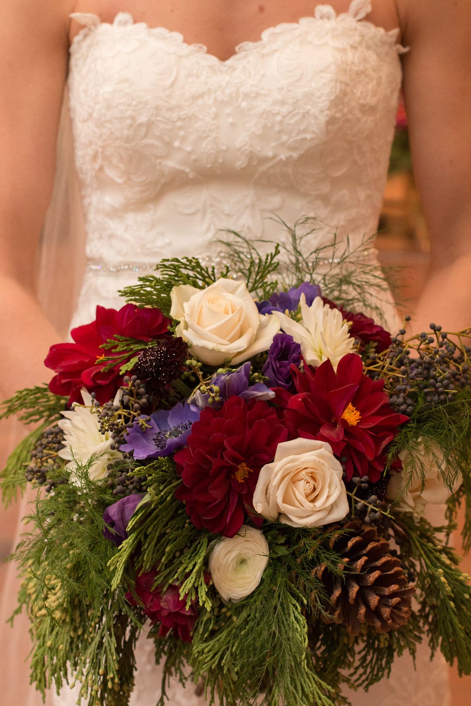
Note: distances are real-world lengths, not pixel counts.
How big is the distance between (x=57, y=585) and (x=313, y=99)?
0.83 meters

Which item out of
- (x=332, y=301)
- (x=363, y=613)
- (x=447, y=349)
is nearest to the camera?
(x=363, y=613)

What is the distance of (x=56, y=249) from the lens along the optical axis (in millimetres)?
1247

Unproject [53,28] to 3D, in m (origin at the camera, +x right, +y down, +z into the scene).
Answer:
(-0.31, -0.56, 1.02)

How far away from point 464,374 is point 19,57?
2.81 ft

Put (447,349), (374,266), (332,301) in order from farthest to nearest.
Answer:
(374,266)
(332,301)
(447,349)

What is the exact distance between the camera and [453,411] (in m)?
0.63

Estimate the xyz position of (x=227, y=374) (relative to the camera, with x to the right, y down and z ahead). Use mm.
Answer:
(-8, 21, 583)

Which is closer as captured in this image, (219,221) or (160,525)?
(160,525)

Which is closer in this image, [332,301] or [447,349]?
[447,349]

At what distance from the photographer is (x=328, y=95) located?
99 centimetres

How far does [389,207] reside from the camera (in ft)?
12.4

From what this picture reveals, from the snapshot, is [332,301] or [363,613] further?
[332,301]

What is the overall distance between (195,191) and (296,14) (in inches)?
13.8

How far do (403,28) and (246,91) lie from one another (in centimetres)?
35

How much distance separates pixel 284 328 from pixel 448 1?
76 cm

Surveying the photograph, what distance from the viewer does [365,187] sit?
112 cm

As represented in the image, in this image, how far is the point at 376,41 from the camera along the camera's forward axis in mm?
1053

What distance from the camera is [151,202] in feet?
3.52

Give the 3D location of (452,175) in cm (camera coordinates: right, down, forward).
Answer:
(39, -32, 107)

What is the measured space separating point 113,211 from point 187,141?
0.19 metres

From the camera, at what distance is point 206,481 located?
55 centimetres

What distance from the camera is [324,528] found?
583 millimetres
